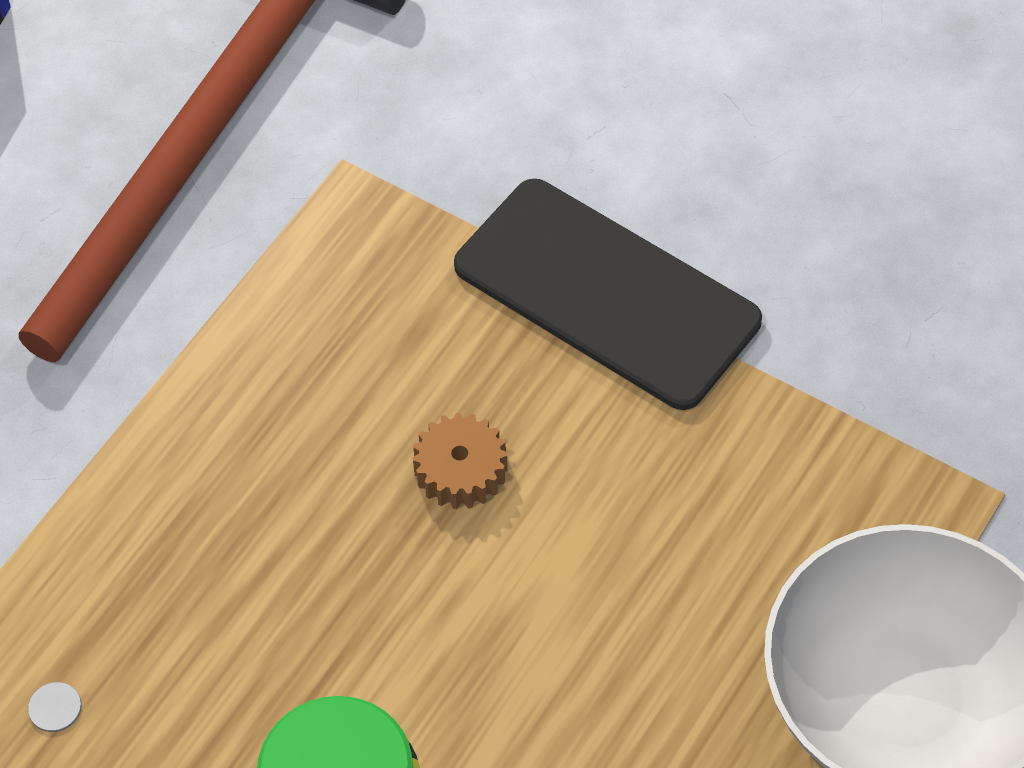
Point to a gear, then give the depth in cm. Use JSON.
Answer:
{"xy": [460, 460], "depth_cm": 116.9}

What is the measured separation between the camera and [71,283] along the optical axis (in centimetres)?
122.1

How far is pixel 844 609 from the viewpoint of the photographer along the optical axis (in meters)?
1.125

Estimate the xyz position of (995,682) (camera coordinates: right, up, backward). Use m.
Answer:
(0.229, -0.141, -1.108)

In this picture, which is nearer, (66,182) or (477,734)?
(477,734)

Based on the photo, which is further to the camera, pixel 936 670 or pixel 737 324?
pixel 737 324

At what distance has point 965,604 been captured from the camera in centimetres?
112.2

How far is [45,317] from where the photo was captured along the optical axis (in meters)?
1.210

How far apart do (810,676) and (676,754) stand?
0.074m

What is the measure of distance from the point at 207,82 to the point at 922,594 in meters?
0.482

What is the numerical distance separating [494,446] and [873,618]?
205mm

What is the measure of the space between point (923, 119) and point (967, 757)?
0.384 meters

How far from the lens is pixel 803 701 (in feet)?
3.602

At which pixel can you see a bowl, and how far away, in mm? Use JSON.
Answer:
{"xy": [902, 652], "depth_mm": 1121}

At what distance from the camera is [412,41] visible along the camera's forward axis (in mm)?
1336

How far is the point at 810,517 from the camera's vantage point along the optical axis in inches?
45.90

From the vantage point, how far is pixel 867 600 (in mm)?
1128

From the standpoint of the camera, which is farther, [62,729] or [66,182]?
[66,182]

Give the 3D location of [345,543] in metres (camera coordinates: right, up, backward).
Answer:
(-0.083, -0.079, -1.163)
